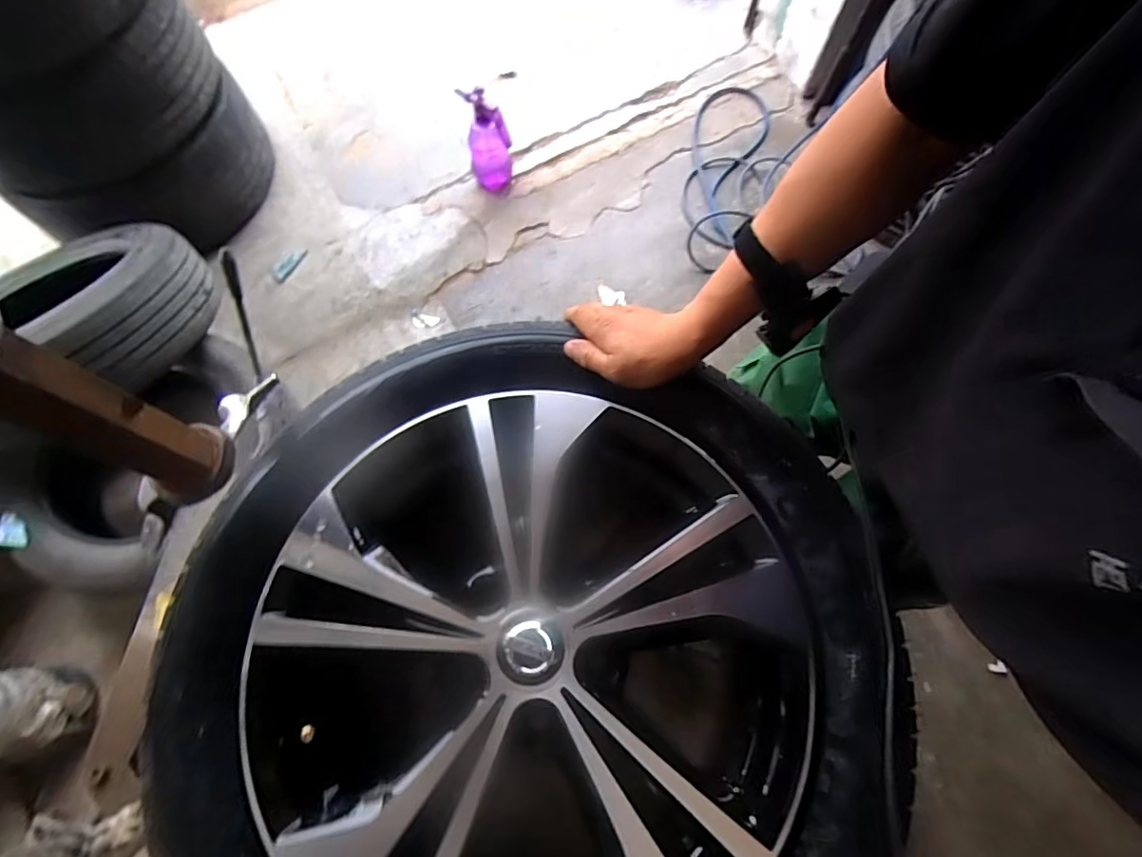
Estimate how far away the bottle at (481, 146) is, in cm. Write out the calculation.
Edges: (477, 87), (500, 193)
Actual size ≈ 31.7 cm
Size in pixels = √((500 − 477)² + (193 − 87)²) = 108 px
Focal length ≈ 540 px
Distance = focal length × actual size / size in pixels = 540 × 31.7 / 108 = 158.5 cm
